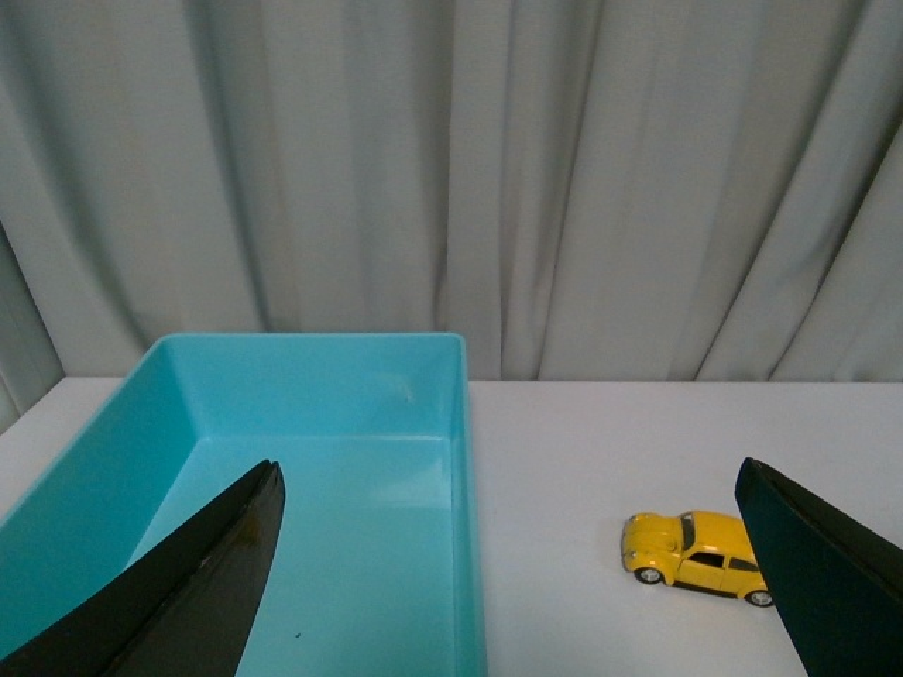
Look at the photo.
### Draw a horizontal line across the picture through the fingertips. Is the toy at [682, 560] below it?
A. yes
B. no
A

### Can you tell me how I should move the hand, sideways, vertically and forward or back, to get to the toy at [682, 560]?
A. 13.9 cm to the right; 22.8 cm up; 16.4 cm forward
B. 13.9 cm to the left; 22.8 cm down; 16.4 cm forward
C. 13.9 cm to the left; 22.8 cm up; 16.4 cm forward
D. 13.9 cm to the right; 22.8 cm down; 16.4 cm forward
D

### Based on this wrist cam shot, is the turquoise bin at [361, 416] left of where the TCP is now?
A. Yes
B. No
A

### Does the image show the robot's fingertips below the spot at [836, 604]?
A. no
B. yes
A

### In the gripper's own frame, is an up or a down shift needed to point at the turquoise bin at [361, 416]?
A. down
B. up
A

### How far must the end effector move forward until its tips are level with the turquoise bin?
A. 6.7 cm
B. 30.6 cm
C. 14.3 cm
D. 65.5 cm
B

